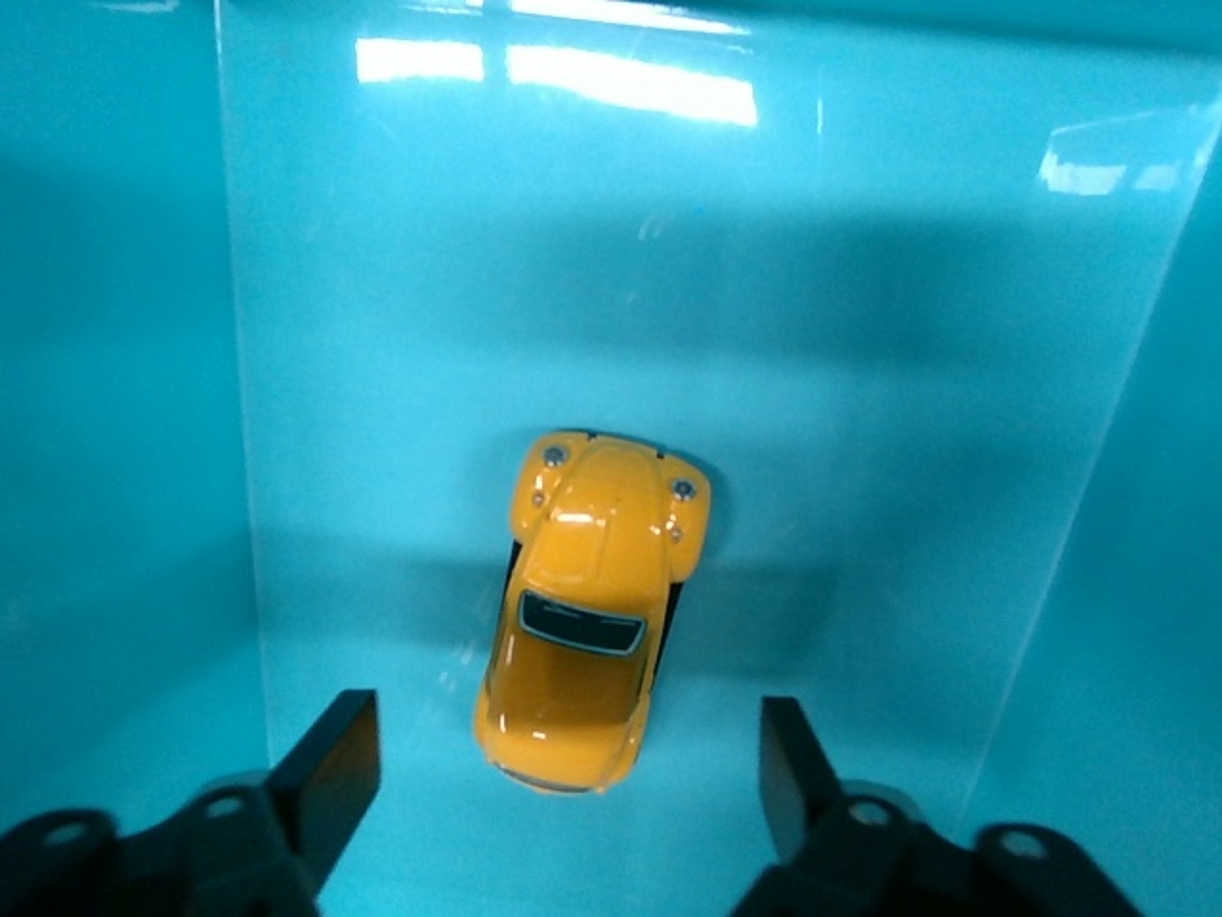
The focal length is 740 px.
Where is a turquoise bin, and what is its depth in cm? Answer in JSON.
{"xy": [875, 256], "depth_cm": 17.4}
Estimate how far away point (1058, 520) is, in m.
0.19
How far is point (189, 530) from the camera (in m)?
0.19
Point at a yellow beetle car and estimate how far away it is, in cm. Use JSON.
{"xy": [608, 514], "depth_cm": 18.0}
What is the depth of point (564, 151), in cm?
17.4
